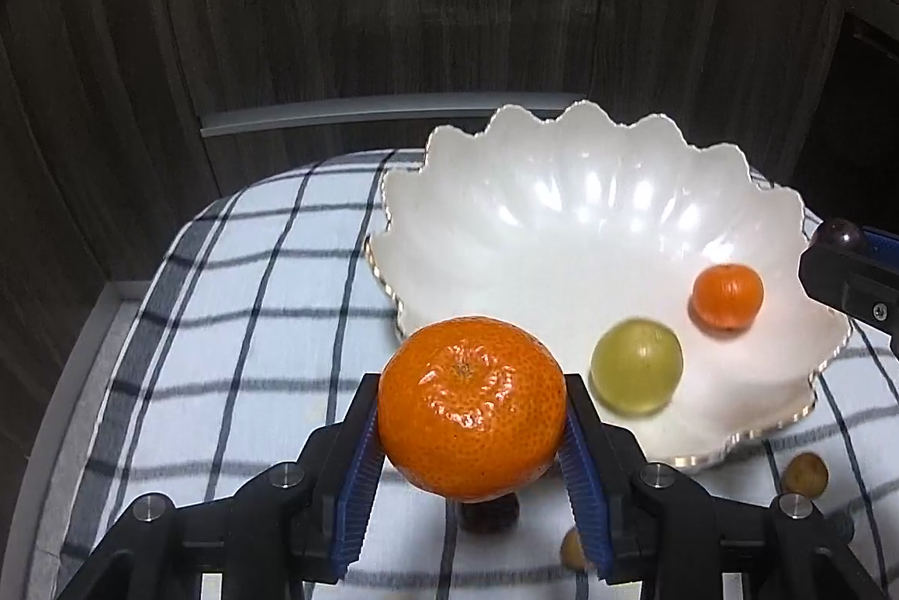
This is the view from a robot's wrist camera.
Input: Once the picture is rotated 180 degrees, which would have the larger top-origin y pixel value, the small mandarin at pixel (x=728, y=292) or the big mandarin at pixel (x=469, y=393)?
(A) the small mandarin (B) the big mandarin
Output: (A) the small mandarin
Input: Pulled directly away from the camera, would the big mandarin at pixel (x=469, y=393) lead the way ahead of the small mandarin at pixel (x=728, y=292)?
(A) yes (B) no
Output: (B) no
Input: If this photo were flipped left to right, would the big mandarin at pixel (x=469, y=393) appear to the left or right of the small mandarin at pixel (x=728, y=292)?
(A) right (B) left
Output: (A) right
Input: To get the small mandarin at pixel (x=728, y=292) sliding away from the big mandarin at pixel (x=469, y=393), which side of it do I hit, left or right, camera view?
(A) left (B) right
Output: (A) left
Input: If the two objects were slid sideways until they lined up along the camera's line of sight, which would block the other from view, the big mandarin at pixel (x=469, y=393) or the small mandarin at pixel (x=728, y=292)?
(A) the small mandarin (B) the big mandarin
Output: (B) the big mandarin
